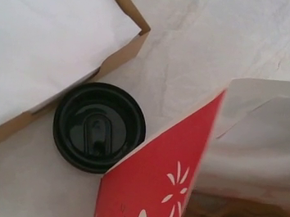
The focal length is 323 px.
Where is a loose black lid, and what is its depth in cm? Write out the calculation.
Pixel: (100, 127)
Endpoints: (60, 153), (131, 96)
Span in pixels = sqrt((131 - 60)^2 + (153 - 96)^2) = 91 px
True span: about 9.3 cm
Depth = focal length * true span / span in pixels = 323 * 9.3 / 91 = 33.0 cm
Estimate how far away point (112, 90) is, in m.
0.330
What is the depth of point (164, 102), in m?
0.373
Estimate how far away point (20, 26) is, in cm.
30.5
